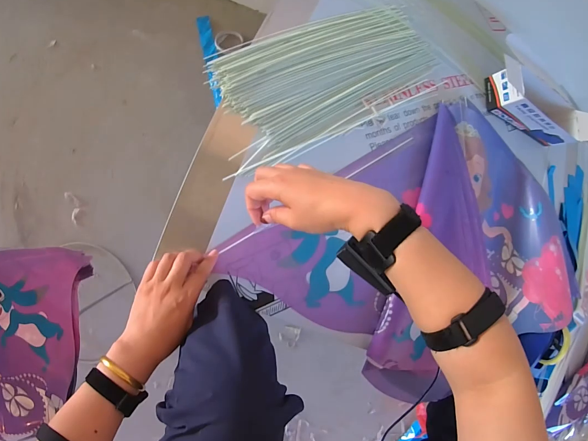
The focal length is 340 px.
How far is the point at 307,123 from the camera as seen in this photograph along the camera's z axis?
0.477 meters

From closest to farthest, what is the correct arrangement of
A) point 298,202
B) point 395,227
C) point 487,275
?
point 395,227 → point 298,202 → point 487,275

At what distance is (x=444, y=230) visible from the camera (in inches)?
19.33

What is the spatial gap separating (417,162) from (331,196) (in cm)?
27.7

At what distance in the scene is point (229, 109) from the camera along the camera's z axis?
1.482ft

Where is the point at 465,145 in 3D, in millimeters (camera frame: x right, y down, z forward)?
(296, -137, 524)

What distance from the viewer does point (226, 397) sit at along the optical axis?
25.1 centimetres

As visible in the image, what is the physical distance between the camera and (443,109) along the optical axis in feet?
1.719

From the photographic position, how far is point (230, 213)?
443mm

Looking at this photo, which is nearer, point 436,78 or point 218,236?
point 218,236

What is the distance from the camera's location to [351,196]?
1.000ft

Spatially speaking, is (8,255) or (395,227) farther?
(8,255)

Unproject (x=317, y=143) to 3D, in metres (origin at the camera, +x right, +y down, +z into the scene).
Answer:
(0.035, -0.111, 0.480)

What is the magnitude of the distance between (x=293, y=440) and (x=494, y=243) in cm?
85.6

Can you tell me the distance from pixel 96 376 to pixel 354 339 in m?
0.366

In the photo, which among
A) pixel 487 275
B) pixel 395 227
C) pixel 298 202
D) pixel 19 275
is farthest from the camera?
pixel 487 275

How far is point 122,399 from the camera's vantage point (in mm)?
285

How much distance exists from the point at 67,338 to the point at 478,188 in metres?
0.711

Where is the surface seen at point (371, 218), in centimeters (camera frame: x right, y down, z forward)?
(6.7, -0.3, 29.0)

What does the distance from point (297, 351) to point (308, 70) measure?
0.764 metres

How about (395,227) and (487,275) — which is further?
(487,275)

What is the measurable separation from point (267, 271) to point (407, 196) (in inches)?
9.65

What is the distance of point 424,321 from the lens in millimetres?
277
